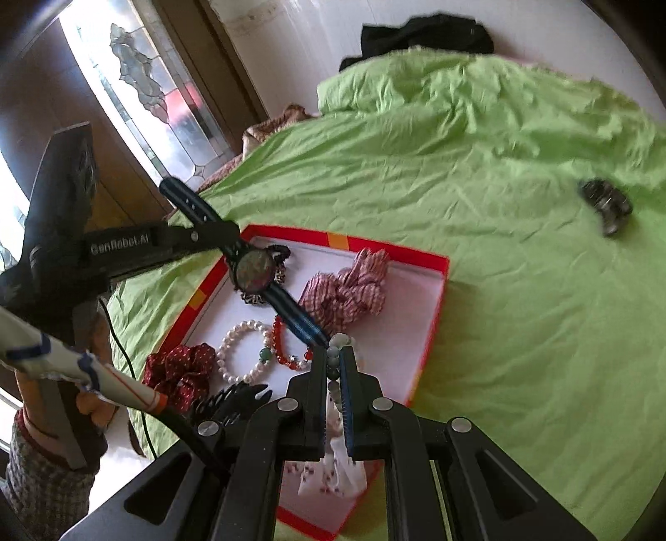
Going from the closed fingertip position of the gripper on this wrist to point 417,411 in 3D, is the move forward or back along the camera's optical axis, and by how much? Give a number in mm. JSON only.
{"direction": "forward", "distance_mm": 49}

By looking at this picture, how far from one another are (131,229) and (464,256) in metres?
0.287

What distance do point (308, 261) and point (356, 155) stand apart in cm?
24.8

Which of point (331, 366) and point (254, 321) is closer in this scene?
point (331, 366)

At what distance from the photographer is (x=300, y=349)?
0.235 metres

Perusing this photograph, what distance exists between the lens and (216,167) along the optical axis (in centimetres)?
94.8

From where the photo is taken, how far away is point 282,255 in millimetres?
308

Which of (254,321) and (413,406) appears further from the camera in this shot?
(254,321)

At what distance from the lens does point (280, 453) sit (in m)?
0.061

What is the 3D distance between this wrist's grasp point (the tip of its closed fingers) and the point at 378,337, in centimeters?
10.4

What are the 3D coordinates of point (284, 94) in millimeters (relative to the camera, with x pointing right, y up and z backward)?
(-193, 839, -869)

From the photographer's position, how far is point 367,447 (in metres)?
0.062

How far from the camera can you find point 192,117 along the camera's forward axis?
29.81 inches

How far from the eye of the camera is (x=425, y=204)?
31.2 cm

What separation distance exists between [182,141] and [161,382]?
0.985m

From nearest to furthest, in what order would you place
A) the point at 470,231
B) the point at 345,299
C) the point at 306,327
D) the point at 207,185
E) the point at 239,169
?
the point at 306,327, the point at 345,299, the point at 470,231, the point at 239,169, the point at 207,185

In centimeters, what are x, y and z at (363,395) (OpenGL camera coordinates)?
(1.2, -3.8, -8.2)

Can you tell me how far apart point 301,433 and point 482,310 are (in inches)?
8.26

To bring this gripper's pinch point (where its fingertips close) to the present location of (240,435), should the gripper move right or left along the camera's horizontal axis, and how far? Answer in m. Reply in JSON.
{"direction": "left", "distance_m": 0.027}

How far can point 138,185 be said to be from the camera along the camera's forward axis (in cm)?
70.9

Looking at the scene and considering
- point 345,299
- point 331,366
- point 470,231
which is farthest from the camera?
point 470,231

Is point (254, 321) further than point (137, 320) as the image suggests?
No

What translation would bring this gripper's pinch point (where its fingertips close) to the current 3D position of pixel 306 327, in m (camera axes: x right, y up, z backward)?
(-0.016, 0.009, -0.042)

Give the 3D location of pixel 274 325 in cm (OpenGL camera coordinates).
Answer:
(-5.5, -4.0, -25.3)

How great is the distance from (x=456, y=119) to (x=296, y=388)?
493 millimetres

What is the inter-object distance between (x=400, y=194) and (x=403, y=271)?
0.469 ft

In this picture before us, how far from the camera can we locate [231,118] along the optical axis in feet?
2.884
